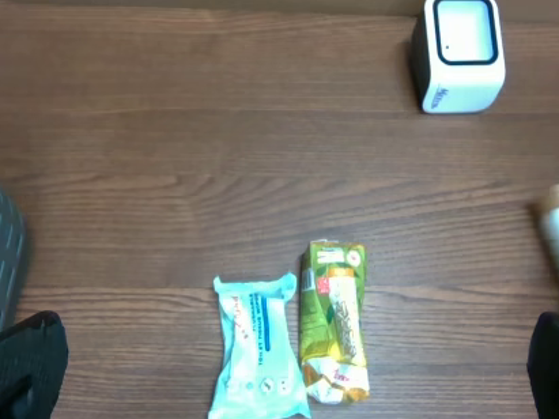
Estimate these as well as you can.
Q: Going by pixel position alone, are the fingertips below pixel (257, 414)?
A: No.
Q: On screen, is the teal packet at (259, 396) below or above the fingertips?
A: In the photo, the teal packet at (259, 396) is below the fingertips.
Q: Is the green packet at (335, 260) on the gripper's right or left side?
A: Right!
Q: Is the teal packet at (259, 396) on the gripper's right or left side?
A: Left!
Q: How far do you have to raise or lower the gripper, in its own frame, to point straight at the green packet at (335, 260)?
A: Move the gripper 16.8 centimetres down.
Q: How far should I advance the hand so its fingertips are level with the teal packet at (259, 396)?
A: The teal packet at (259, 396): 17.9 centimetres.
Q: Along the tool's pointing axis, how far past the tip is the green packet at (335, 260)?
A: I'd say 25.6 centimetres.
